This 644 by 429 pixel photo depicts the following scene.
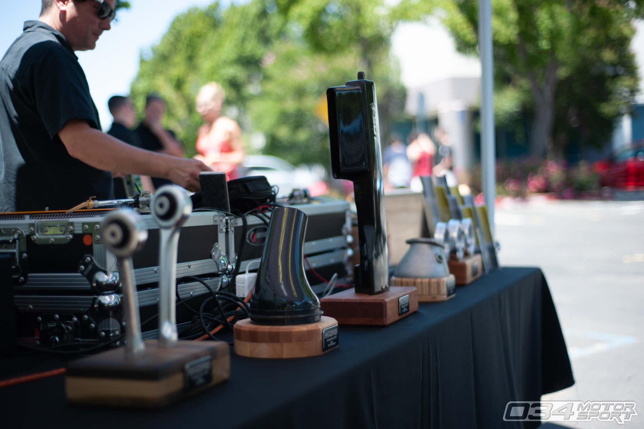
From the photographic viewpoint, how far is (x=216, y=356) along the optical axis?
2.71 ft

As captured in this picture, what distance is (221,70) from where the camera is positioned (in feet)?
79.7

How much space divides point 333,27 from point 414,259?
1402cm

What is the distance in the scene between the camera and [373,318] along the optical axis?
127cm

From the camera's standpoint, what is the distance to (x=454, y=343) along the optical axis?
1369mm

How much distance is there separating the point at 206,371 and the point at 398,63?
2471cm

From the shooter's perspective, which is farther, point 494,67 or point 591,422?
point 494,67

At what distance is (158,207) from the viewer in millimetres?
753

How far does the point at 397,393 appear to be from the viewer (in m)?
1.09

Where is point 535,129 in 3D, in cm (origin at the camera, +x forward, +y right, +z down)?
(1666, 669, -267)

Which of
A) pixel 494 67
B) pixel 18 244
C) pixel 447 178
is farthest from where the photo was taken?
pixel 494 67

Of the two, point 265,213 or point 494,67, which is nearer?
point 265,213

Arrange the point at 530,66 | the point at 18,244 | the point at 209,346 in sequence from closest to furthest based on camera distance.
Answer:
the point at 209,346 < the point at 18,244 < the point at 530,66

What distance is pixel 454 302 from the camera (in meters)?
1.57

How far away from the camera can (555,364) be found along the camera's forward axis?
224cm

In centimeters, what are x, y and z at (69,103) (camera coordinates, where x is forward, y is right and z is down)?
(129, -61, -27)

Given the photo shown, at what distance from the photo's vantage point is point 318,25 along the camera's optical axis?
14.6 m

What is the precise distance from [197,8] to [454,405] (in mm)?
32030

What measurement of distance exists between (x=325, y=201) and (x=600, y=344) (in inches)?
98.0

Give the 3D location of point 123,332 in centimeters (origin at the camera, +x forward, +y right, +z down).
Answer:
(109, -41, 24)

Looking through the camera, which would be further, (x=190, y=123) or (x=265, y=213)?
(x=190, y=123)

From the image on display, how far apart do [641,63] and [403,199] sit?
18931 mm

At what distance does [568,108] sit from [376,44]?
8.06m
